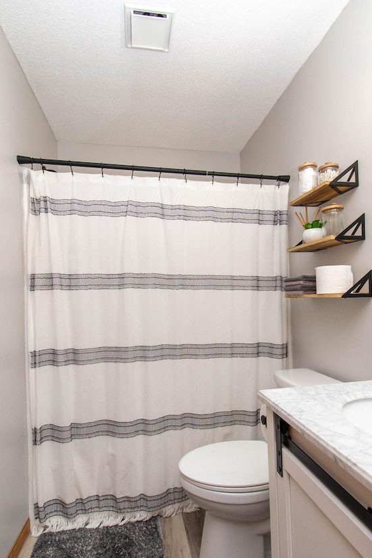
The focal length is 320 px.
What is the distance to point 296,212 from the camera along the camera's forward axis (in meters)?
1.88

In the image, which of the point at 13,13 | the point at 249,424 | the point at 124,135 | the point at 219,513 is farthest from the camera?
the point at 124,135

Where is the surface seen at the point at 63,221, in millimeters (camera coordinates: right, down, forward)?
(-655, -306, 1752)

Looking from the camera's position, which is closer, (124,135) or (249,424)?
(249,424)

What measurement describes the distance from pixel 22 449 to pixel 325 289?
1.66 metres

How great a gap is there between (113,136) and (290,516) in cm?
263

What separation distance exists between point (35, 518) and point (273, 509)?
136cm

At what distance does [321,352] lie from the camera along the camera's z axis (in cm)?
166

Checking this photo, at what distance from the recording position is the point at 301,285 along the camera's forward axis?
1.56 m

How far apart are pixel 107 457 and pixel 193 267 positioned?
45.8 inches

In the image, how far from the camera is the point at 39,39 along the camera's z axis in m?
1.66

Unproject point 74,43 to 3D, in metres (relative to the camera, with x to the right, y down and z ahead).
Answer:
(-0.56, -1.18, 1.69)

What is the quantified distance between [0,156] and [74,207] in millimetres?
397

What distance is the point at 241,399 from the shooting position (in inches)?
74.7

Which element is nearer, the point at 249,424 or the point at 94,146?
the point at 249,424

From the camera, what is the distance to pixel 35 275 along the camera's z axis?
172 centimetres

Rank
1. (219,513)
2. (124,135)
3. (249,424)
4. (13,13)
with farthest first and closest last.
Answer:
(124,135) > (249,424) > (13,13) > (219,513)

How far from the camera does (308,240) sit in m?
1.54

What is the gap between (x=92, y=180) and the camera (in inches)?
70.5

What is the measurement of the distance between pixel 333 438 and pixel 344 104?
143 centimetres

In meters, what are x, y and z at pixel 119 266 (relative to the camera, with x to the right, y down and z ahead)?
(-0.37, -0.07, 1.80)

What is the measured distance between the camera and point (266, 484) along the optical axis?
1.23 meters

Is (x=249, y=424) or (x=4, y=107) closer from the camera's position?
(x=4, y=107)
